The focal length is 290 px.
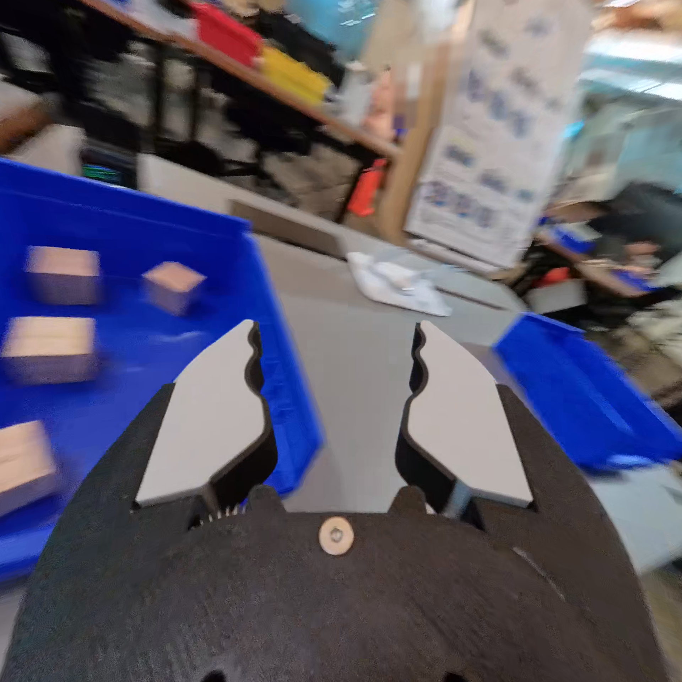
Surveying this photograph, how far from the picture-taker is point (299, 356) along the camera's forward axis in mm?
377

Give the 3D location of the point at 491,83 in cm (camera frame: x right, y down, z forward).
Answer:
(22.2, -37.9, 42.1)

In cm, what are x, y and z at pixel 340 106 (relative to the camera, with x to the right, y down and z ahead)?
(-0.3, -136.6, 166.4)

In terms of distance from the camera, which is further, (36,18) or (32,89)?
(32,89)

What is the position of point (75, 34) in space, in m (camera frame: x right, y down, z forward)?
(-1.019, -1.174, 1.098)

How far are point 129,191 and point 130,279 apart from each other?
0.330 feet

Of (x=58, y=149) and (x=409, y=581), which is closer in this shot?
(x=409, y=581)

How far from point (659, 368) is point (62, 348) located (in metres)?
6.027

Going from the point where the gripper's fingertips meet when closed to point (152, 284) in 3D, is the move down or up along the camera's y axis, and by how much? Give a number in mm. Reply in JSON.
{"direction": "up", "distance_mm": 51}

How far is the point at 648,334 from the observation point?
422.9 cm

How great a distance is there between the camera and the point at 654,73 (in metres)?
4.098

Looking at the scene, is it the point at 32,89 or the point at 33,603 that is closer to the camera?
the point at 33,603

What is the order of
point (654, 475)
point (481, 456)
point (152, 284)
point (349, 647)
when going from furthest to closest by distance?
point (654, 475) > point (152, 284) > point (481, 456) > point (349, 647)

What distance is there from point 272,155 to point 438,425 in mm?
3746

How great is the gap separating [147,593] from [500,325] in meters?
0.860

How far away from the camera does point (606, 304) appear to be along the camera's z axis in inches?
120.12

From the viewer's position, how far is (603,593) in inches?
1.84

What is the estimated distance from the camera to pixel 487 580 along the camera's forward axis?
0.045 meters

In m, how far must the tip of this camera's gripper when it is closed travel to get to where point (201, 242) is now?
0.274

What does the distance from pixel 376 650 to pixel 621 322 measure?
4.204m

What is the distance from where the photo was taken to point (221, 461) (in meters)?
0.066

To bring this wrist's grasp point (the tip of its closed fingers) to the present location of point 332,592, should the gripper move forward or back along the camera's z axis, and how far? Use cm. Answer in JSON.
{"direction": "back", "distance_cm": 10.1}

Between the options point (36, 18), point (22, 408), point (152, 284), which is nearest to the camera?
point (22, 408)

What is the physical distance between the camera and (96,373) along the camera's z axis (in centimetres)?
25.3

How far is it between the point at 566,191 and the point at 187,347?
19.548 feet

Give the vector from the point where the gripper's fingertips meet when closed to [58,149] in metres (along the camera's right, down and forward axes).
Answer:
(-0.431, -0.283, 0.293)

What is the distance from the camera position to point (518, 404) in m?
0.082
